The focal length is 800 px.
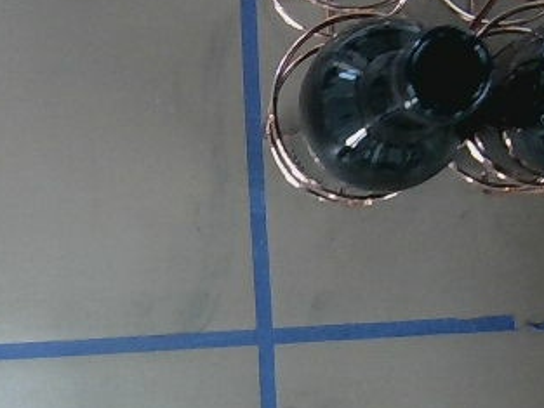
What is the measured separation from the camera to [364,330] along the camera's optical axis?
1.601ft

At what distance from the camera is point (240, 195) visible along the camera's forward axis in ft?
1.602

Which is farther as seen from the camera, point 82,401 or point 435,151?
point 82,401

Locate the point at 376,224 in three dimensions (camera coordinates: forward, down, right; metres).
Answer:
(0.490, 0.013, 0.063)

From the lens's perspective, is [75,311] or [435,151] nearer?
[435,151]

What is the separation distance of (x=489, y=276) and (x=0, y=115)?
31.2cm

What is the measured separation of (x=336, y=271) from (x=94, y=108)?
176mm

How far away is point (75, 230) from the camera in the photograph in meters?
0.486

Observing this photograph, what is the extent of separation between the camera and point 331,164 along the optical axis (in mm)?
338

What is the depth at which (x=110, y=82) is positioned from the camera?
1.603ft

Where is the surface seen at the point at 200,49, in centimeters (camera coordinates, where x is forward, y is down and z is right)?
(49.0, -9.3, -4.3)

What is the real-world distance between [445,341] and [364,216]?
9.2 centimetres

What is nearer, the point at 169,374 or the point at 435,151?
the point at 435,151

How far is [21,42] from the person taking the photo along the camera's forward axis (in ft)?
1.601

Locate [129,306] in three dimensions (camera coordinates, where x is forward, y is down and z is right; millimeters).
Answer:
(486, 63, -87)

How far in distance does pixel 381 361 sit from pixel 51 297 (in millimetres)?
205

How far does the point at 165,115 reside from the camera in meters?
0.489

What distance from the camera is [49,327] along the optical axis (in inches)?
19.06

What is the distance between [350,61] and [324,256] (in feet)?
0.621

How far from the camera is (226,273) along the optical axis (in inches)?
19.18

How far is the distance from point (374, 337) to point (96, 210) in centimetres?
18.6
